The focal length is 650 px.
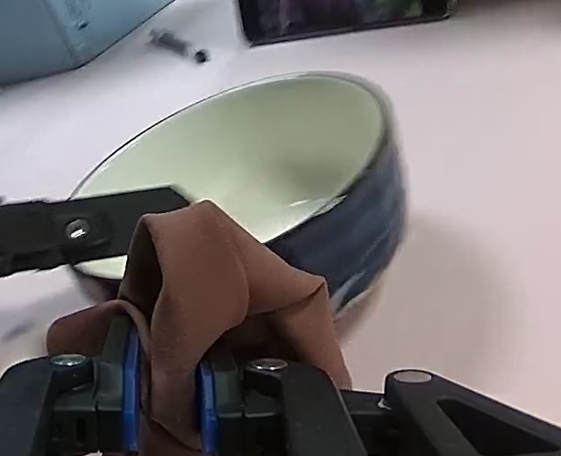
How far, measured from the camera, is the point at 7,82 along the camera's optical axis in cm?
68.2

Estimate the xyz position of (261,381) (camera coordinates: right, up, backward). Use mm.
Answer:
(-2, -24, -100)

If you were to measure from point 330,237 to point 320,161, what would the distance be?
69 millimetres

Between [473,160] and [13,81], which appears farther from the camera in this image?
[13,81]

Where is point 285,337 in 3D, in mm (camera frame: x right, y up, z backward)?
(1, -20, -120)

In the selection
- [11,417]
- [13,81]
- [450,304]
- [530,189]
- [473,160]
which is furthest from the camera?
[13,81]

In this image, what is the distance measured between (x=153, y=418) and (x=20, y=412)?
3.8cm

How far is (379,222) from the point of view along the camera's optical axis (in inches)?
6.51

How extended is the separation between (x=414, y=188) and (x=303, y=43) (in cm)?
21.3

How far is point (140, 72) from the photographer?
1.721 feet

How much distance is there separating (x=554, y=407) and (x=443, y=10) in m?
0.289

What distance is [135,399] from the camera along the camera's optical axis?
0.318 ft

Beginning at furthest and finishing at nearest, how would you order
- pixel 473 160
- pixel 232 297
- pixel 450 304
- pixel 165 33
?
pixel 165 33, pixel 473 160, pixel 450 304, pixel 232 297

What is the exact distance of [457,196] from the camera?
244mm

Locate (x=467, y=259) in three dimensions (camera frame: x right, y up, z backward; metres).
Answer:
(0.063, -0.011, -0.214)

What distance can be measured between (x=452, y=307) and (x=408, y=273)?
0.99 inches

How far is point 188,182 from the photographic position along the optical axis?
0.234 metres

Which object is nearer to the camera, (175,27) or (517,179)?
(517,179)

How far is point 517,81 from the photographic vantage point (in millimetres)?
295

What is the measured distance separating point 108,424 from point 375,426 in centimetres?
3.9

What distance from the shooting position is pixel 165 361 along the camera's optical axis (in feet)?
0.362

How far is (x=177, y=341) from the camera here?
11.1 cm

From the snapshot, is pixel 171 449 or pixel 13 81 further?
pixel 13 81
